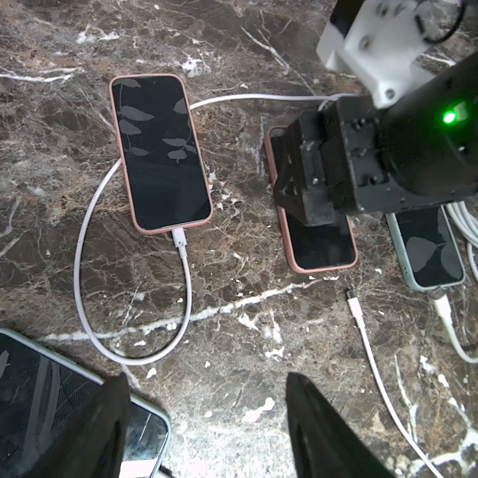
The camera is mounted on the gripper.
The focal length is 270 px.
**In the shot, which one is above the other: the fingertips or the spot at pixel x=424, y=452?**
The fingertips

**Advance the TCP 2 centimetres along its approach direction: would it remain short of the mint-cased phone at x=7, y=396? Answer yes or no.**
Yes

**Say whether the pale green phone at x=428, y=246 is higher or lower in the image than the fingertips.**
Higher

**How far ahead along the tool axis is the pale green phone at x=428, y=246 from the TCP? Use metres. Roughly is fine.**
0.19 metres

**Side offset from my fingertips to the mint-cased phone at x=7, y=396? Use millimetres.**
135 millimetres left

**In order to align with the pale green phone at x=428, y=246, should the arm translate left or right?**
Right

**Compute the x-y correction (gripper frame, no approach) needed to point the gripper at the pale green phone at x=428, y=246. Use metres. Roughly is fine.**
0.24 metres right, 0.06 metres down

